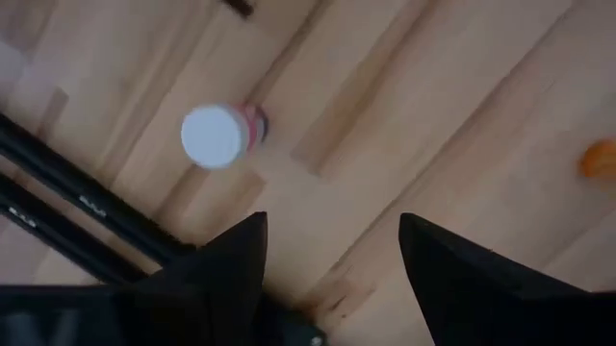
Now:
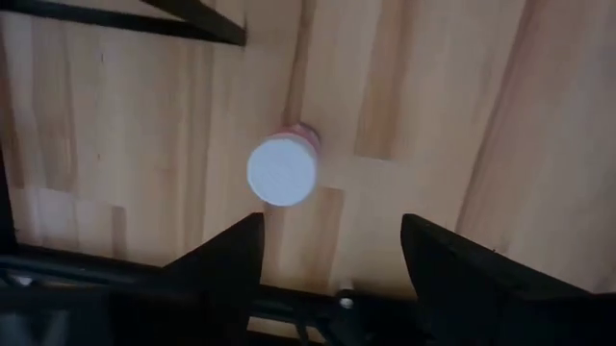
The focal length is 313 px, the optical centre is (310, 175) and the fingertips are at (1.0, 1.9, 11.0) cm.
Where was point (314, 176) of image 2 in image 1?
[237, 153]
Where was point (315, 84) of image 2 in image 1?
[288, 81]
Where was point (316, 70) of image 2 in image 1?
[294, 71]
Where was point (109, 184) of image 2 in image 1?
[65, 68]
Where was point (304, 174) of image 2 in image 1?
[228, 147]
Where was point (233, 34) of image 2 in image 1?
[238, 5]
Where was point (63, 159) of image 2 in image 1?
[32, 21]
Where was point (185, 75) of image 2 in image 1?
[182, 16]
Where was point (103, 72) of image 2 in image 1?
out of view
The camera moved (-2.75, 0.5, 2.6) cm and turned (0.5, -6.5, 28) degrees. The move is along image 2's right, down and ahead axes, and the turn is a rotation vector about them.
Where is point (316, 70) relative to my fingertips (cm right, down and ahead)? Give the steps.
Match in image 1: (294, 71)
Lens distortion: small
Without the rotation = (294, 71) rotated by (-0.5, 6.5, -28) degrees = (282, 86)
Shift in x = 282 - 316 = -34 px
Pixels from centre = 282 - 310 = -28 px
Depth = (focal length * move right - pixels from centre * move ahead) / shift = (313 * (-2.75) - (-28) * 2.6) / (-34) = (-860.75 - (-72.8)) / (-34) = -787.95 / (-34) = 23.2 cm
Right of the camera = (x - centre x) * depth / focal length = (316 - 310) * 23.2 / 313 = 0.4 cm
Down from the camera = (y - centre y) * depth / focal length = (70 - 175) * 23.2 / 313 = -7.8 cm
Offset = (right, down, depth) - fingertips = (0.4, -7.8, 23.2) - (1.0, 1.9, 11.0) = (-0.6, -9.7, 12.2) cm
Between the fingers? no
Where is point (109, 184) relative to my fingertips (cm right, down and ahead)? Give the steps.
Match in image 1: (65, 68)
Lens distortion: small, but there's too little parallax to triangulate reliably
Depth by eye ≈ 26.4 cm
Right of the camera ≈ -17.1 cm
Down from the camera ≈ 0.7 cm
Offset = (right, down, depth) - fingertips = (-17.1, 0.7, 26.4) - (1.0, 1.9, 11.0) = (-18.1, -1.2, 15.4) cm
Between the fingers? no
